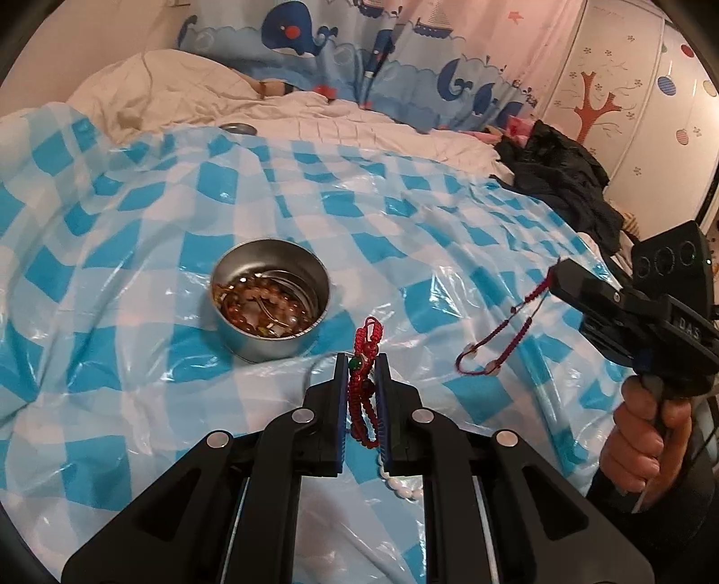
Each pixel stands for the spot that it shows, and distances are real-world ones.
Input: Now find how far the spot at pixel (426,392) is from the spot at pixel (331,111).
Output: about 34.5 inches
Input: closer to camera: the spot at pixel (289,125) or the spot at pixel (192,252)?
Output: the spot at pixel (192,252)
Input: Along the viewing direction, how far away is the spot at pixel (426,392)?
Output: about 8.6 inches
